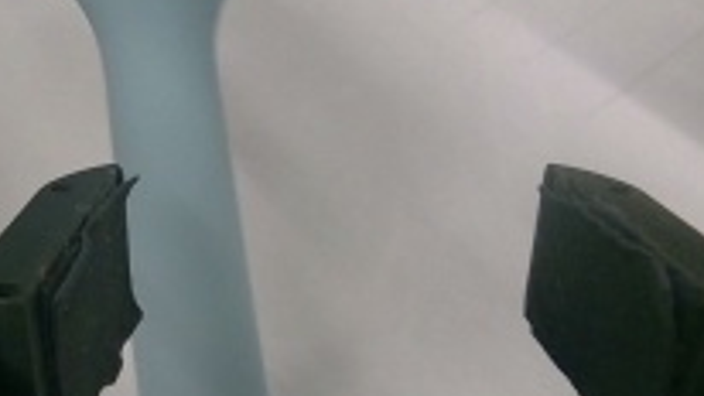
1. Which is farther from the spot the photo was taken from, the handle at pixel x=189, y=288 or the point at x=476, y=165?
The point at x=476, y=165.
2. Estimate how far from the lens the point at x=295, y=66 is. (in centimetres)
About 27.2 centimetres.
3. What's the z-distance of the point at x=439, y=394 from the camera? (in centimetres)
It's 19.8 centimetres away.
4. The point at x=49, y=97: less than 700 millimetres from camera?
Yes
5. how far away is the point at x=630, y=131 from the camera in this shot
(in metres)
Looks like 0.251 metres.
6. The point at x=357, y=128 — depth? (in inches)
10.0 inches or so.
